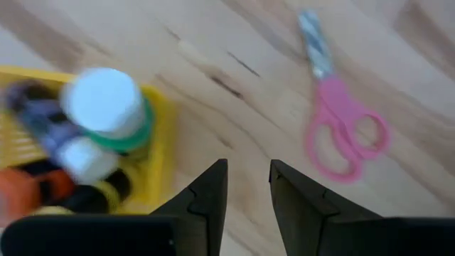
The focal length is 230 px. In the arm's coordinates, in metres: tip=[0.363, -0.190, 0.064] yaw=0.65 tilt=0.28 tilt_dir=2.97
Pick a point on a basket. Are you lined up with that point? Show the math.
Basket: at (19, 149)
Spot straight below the gripper: (259, 138)
Offset right in the image ≈ -0.196 m
Offset up in the image ≈ -0.012 m
Image right, in the arm's axes = (cos(yaw), sin(yaw)) = (cos(0.65), sin(0.65)) = (0.796, 0.605)
Image up, in the arm's axes = (-sin(yaw), cos(yaw)) = (-0.605, 0.796)
Move = offset right · image right + offset up · image up = -0.196 · (0.796, 0.605) + (-0.012) · (-0.605, 0.796) = (-0.149, -0.128) m
Target = tip + move = (0.363, -0.190) + (-0.149, -0.128) = (0.214, -0.318) m
Distance to move = √((-0.149)² + (-0.128)²) = 0.196 m
Lined up (within 0.02 m)? 0.196 ≥ 0.02, so no
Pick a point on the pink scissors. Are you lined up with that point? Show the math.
Pink scissors: at (340, 111)
Spot straight below the gripper: (259, 138)
Offset right in the image ≈ 0.056 m
Offset up in the image ≈ 0.023 m
Image right, in the arm's axes = (cos(yaw), sin(yaw)) = (cos(0.65), sin(0.65)) = (0.796, 0.605)
Image up, in the arm's axes = (-sin(yaw), cos(yaw)) = (-0.605, 0.796)
Move = offset right · image right + offset up · image up = 0.056 · (0.796, 0.605) + 0.023 · (-0.605, 0.796) = (0.031, 0.052) m
Target = tip + move = (0.363, -0.190) + (0.031, 0.052) = (0.394, -0.138) m
Distance to move = √(0.031² + 0.052²) = 0.061 m
Lined up (within 0.02 m)? 0.061 ≥ 0.02, so no
